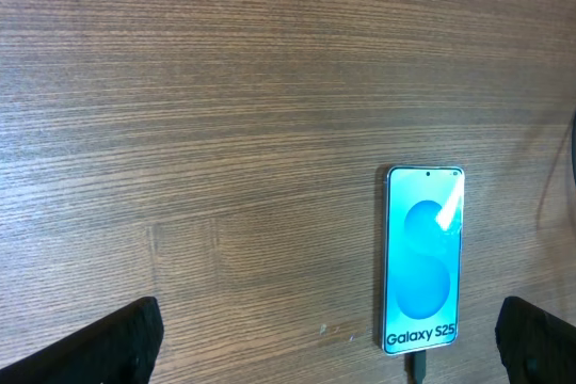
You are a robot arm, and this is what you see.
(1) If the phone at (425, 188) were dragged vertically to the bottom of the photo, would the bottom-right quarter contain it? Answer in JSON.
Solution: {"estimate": "yes"}
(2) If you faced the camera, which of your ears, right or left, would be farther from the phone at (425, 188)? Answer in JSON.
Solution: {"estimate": "right"}
